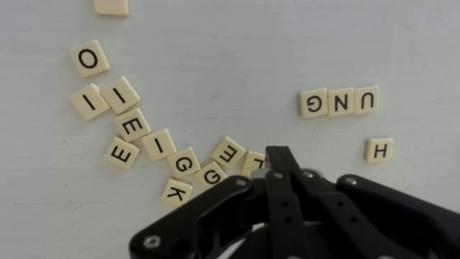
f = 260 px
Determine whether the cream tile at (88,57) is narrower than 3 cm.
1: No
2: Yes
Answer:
2: Yes
